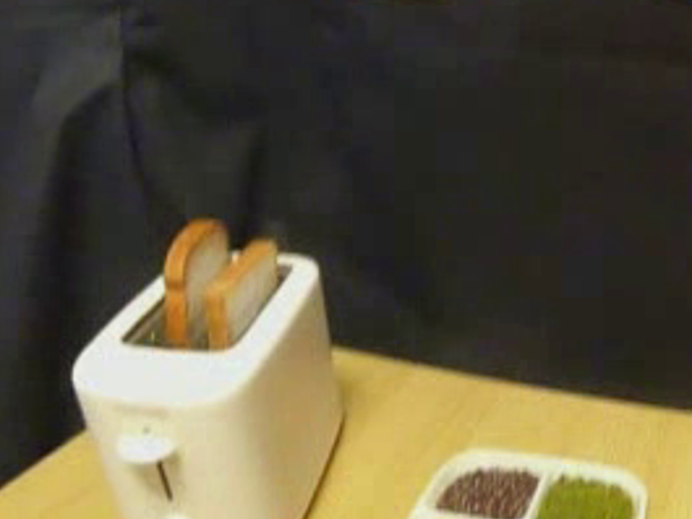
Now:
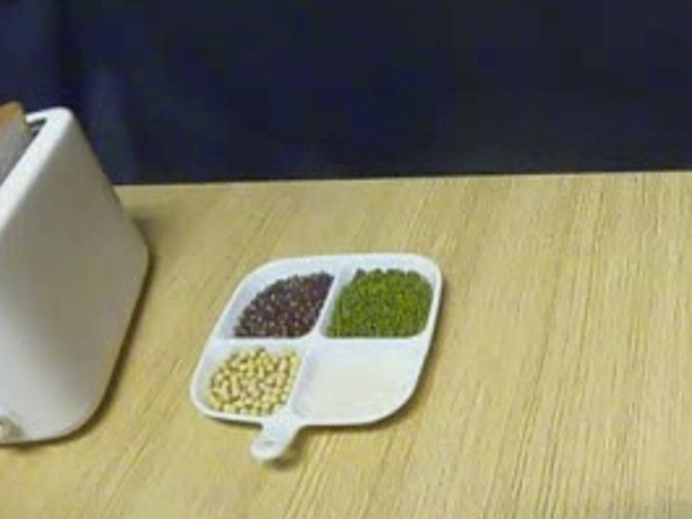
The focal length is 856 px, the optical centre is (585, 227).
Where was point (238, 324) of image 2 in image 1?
[442, 499]
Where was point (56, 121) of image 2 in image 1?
[301, 270]
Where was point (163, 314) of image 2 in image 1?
[354, 472]
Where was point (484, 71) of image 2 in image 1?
[684, 307]
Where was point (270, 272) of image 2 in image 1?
[474, 459]
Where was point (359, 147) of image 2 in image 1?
[538, 352]
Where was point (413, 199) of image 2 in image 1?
[609, 419]
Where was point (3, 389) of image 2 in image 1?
[205, 508]
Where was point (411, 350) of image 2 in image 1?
out of view
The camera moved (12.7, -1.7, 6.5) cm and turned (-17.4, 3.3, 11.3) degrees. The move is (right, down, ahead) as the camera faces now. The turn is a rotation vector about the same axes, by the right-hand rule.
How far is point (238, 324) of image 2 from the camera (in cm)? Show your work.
Match in image 1: (442, 499)
Lens distortion: too large to triangulate
Depth ≈ 56.4 cm
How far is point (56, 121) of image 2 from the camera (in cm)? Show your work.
Match in image 1: (301, 270)
Lens distortion: too large to triangulate
Depth ≈ 53.0 cm
